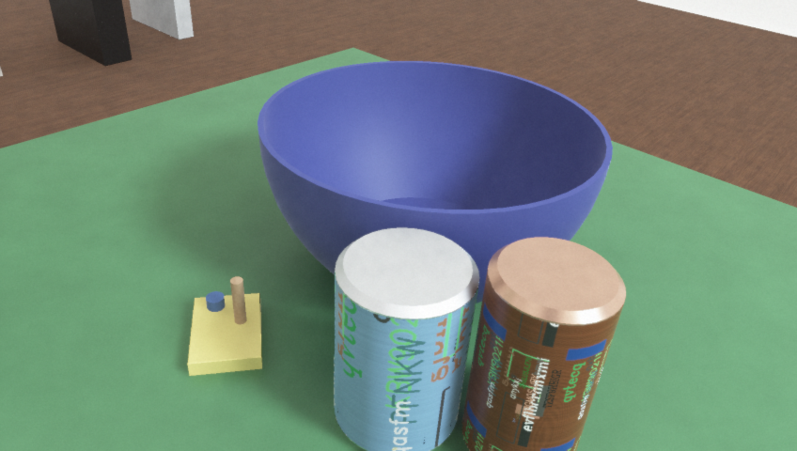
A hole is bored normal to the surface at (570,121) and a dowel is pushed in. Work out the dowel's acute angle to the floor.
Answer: around 4 degrees
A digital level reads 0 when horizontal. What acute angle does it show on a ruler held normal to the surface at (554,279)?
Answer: around 90 degrees
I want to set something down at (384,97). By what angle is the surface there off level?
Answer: around 80 degrees
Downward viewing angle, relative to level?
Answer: around 33 degrees
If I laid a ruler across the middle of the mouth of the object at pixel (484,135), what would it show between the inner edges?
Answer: around 10 inches
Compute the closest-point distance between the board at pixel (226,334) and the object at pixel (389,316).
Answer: around 2 inches
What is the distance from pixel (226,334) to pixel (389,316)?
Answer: around 6 inches
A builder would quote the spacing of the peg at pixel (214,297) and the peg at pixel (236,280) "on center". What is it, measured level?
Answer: around 1 inch
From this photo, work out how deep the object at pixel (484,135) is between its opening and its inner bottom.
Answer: around 4 inches
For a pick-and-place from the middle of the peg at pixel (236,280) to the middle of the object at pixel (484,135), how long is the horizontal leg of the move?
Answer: around 6 inches
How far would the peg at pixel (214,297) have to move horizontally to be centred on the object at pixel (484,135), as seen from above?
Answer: around 7 inches
